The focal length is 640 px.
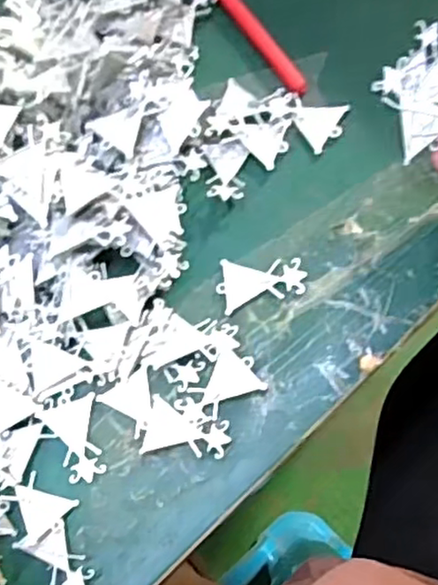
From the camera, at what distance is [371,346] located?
33.4 cm

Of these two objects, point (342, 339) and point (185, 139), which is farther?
point (185, 139)

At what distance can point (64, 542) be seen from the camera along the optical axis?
0.30m

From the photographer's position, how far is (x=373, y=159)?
0.38 metres

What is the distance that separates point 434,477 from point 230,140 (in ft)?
0.91

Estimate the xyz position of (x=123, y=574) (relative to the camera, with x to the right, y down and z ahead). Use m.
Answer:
(-0.048, 0.140, 0.298)

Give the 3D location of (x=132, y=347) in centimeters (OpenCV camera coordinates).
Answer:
(-4.5, 3.0, 33.4)

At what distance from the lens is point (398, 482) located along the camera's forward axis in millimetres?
488

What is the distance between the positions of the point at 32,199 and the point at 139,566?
7.59 inches

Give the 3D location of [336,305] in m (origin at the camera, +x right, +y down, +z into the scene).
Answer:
(0.060, 0.009, 0.344)

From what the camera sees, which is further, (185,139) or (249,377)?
(185,139)

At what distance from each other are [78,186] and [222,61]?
0.12m

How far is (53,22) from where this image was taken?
0.40 m

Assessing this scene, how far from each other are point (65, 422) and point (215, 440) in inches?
3.11

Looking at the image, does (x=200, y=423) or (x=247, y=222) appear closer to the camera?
(x=200, y=423)

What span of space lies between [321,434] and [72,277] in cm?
74.4

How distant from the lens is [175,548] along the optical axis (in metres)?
0.30

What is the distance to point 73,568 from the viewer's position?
294 millimetres

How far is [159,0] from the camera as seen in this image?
1.359ft

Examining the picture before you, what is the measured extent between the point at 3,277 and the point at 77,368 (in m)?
0.06

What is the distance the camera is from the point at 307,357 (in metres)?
0.33
